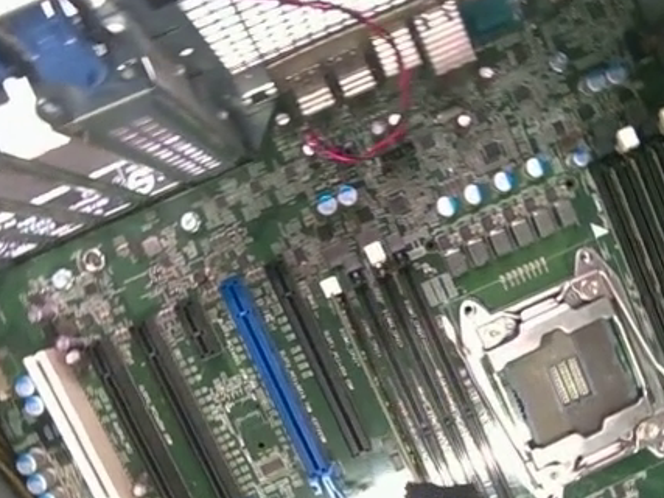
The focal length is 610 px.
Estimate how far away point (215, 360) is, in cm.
26.1
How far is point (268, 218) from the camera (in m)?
0.26
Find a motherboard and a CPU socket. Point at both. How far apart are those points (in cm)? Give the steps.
Motherboard: at (499, 305), depth ≈ 26.8 cm
CPU socket: at (579, 391), depth ≈ 27.1 cm
Difference across the image ≈ 5.2 cm
Depth difference = 27.1 - 26.8 = 0.3 cm
Total distance = sqrt(difference across the image^2 + depth difference^2) = sqrt(5.2^2 + 0.3^2) = 5.2 cm
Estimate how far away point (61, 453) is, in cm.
25.8
